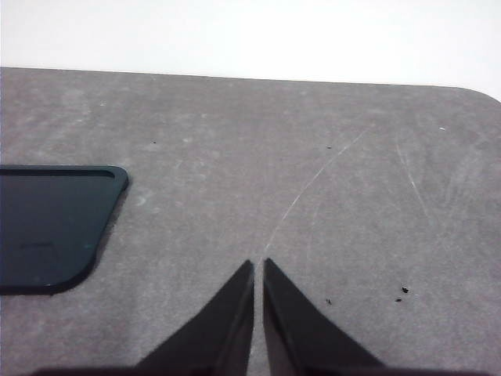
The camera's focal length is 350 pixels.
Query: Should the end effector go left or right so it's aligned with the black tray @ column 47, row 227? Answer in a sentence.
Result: To center on the black tray @ column 47, row 227, the arm must translate left.
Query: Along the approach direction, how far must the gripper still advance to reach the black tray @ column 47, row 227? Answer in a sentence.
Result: In the gripper's forward direction, the gap from the tips to the black tray @ column 47, row 227 measures 16.2 centimeters.
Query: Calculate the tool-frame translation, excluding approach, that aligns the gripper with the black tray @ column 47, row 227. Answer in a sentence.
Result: The alignment correction needed for the black tray @ column 47, row 227 in the gripper's own frame is 17.7 centimeters left and 6.8 centimeters down.
